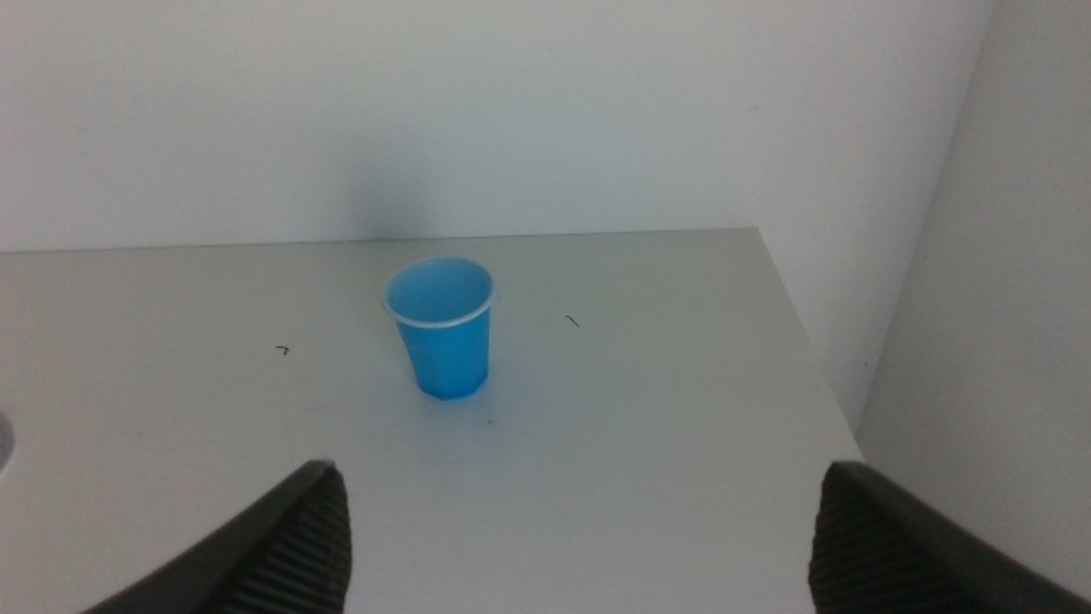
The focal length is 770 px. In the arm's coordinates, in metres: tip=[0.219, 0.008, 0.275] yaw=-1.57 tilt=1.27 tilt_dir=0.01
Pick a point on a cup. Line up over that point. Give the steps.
Cup: pixel (445, 330)
Spot straight below the gripper: below the image
Error right in the image ~ -0.077 m
Error up in the image ~ 0.285 m
Image right, in the arm's axes = (cos(yaw), sin(yaw)) = (cos(-1.57), sin(-1.57)) = (0.001, -1.000)
Image up, in the arm's axes = (-sin(yaw), cos(yaw)) = (1.000, 0.001)
Move = error right * image right + error up * image up = -0.077 * (0.001, -1.000) + 0.285 * (1.000, 0.001) = (0.285, 0.077) m
Goal = tip + move = (0.219, 0.008) + (0.285, 0.077) = (0.504, 0.085) m
Distance to move = sqrt(0.285**2 + 0.077**2) = 0.295 m
Lined up already (within 0.02 m)? 0.295 >= 0.02, so no
